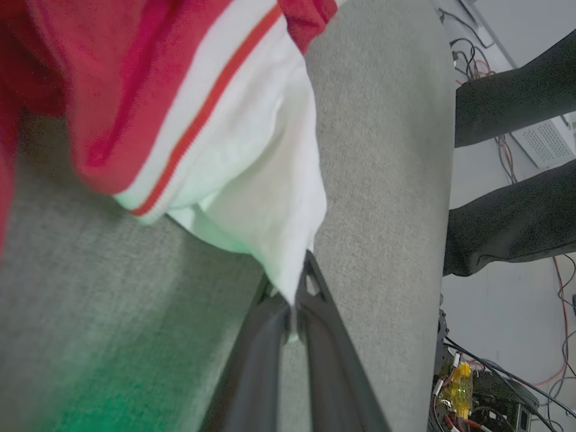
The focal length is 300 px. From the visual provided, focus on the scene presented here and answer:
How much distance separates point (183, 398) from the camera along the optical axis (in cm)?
10.0

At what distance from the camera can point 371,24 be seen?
200 mm

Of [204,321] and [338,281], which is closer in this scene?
[204,321]

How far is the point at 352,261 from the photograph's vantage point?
157 mm

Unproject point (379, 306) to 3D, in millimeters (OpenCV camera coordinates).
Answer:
(51, 51, 165)

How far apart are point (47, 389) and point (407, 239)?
184 mm

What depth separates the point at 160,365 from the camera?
9.8 cm

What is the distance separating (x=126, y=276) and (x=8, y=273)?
0.099 feet

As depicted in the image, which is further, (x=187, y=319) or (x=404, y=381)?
(x=404, y=381)

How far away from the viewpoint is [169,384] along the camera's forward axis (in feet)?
0.324

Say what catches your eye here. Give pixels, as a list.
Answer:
- garment [251, 179]

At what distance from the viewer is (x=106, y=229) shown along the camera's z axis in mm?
95

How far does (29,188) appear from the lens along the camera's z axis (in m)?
0.087

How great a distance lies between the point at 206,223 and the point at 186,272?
1.9 centimetres

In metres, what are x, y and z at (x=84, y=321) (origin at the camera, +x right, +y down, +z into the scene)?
(-0.061, 0.032, 0.089)

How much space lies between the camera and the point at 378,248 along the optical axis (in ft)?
0.564

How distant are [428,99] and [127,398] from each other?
0.267 m
